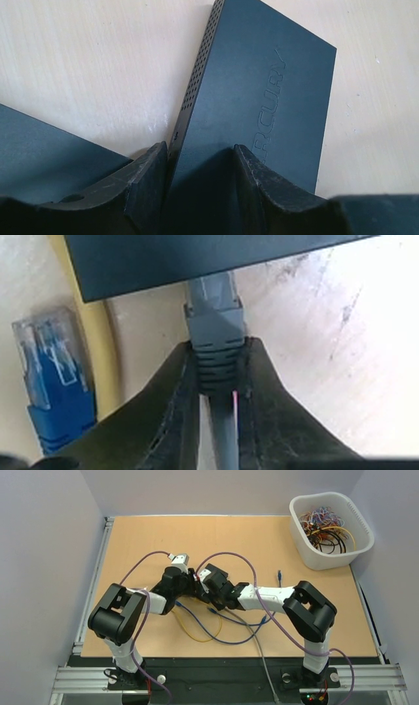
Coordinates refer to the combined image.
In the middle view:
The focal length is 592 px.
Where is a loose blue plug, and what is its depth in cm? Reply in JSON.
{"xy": [53, 377], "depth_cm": 14.2}
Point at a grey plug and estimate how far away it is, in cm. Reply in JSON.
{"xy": [216, 320], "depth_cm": 12.9}
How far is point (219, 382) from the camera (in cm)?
13.1
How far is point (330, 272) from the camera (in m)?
0.149
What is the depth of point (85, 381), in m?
0.147
